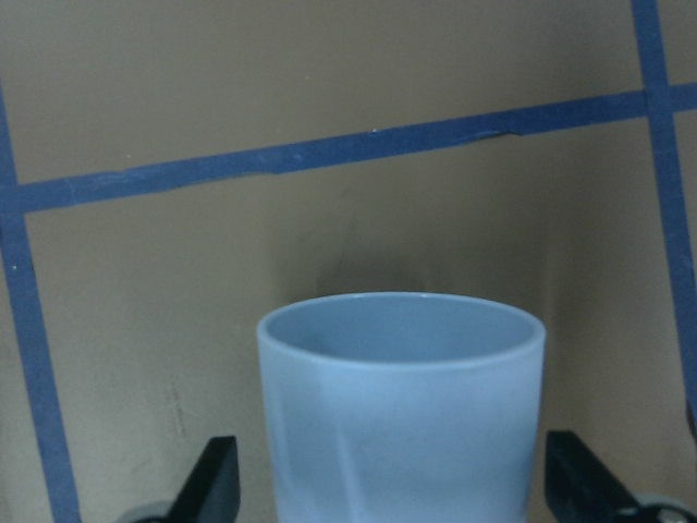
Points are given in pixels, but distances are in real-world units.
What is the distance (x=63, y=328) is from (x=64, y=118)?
7.2cm

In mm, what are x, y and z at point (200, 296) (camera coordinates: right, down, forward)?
(-52, 12, 177)

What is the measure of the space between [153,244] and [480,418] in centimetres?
12.2

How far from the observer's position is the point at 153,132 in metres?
0.17

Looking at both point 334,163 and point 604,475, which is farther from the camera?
point 334,163

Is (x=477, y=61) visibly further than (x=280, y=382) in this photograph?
Yes

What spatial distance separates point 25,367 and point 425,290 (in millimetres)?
142

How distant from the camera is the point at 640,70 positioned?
18.3 centimetres

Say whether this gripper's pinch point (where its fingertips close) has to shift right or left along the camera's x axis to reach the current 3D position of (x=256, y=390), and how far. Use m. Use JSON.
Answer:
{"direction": "left", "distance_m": 0.046}

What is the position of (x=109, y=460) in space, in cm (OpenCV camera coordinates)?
(-8.5, 7.0, 17.9)

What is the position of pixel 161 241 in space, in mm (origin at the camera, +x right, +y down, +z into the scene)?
(-65, -8, 175)

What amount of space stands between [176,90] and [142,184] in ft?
0.11

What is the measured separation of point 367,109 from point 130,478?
6.12 inches

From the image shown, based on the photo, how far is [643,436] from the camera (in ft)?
0.63

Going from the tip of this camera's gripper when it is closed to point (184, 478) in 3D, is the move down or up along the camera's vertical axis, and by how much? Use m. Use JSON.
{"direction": "down", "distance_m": 0.020}

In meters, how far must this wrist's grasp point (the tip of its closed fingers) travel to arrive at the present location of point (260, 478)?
0.05

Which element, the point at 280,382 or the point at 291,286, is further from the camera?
the point at 291,286

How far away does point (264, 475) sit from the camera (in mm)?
183

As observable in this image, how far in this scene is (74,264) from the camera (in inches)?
6.84

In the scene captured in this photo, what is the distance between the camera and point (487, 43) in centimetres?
17.8

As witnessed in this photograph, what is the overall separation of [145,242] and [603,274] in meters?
0.17

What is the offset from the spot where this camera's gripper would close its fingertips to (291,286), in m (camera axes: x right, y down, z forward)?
(-0.033, -0.050, 0.019)

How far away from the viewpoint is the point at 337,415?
116 millimetres

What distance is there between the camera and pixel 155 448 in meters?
0.18

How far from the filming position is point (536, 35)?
0.18 m
